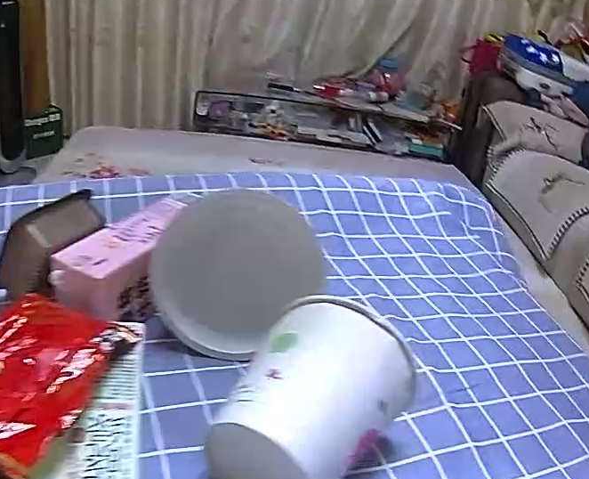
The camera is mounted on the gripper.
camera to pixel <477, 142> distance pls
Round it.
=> 238 centimeters
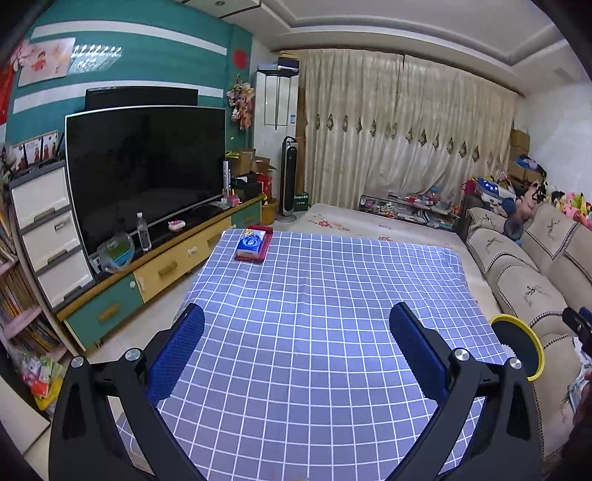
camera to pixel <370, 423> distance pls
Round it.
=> 19 centimeters
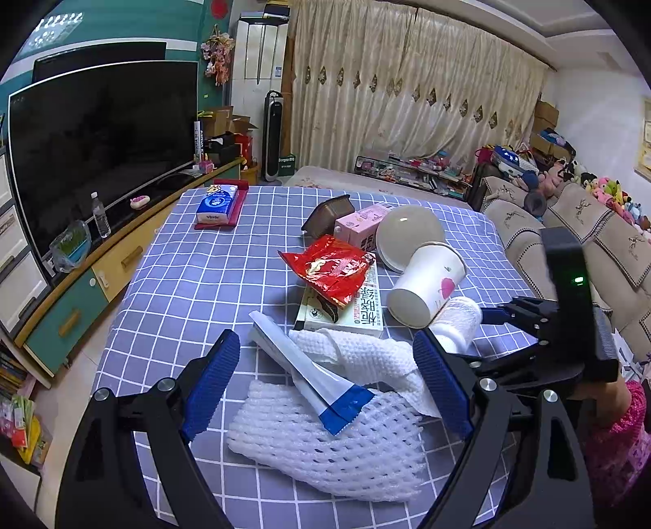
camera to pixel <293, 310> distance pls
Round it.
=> 25 centimeters
